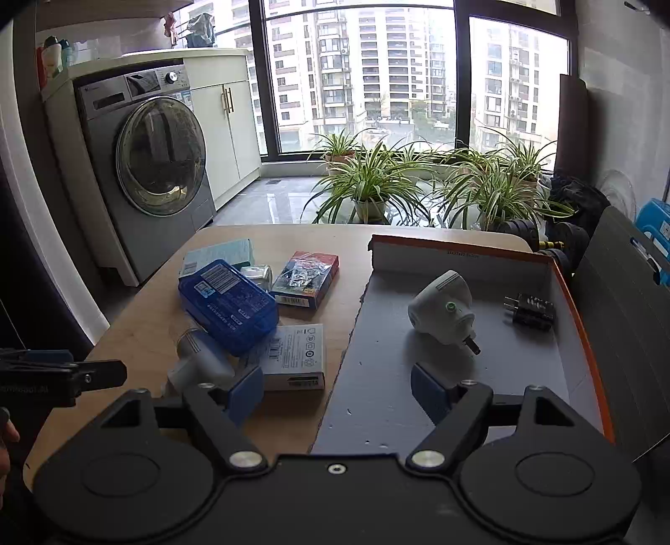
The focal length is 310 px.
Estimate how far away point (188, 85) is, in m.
1.02
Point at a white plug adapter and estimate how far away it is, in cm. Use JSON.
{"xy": [444, 308], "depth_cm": 26.5}
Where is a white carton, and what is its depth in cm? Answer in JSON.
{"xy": [293, 356], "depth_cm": 26.0}
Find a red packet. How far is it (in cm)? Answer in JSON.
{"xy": [306, 279], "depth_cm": 35.8}
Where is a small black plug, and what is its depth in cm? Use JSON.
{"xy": [531, 311], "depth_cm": 27.9}
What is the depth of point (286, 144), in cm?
185.7
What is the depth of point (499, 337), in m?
0.28
